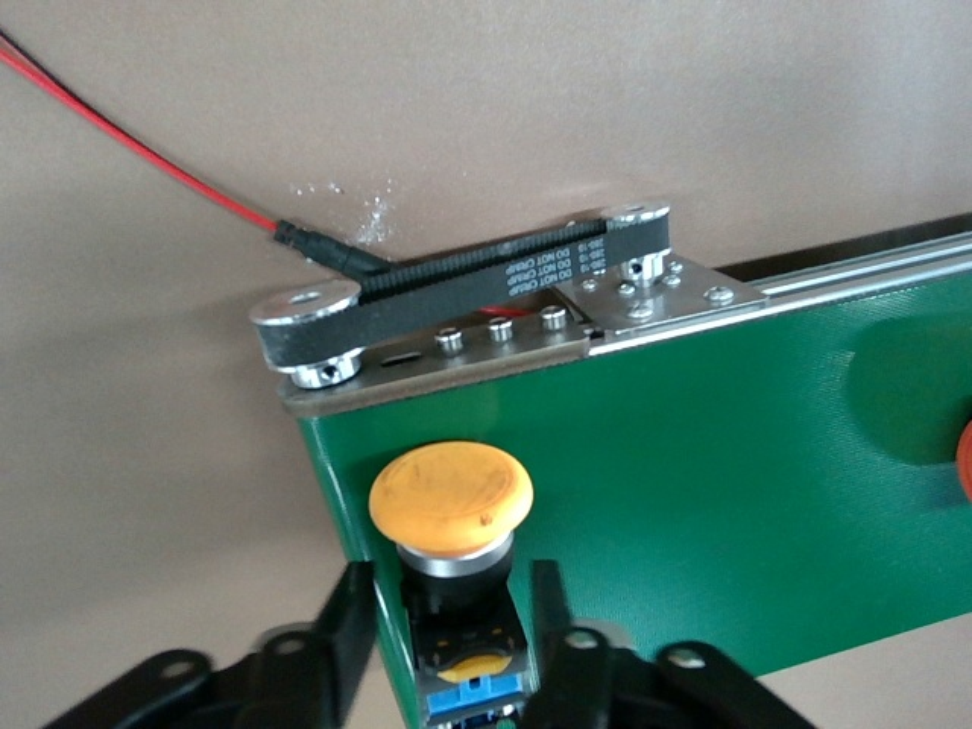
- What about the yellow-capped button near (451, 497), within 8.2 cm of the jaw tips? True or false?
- True
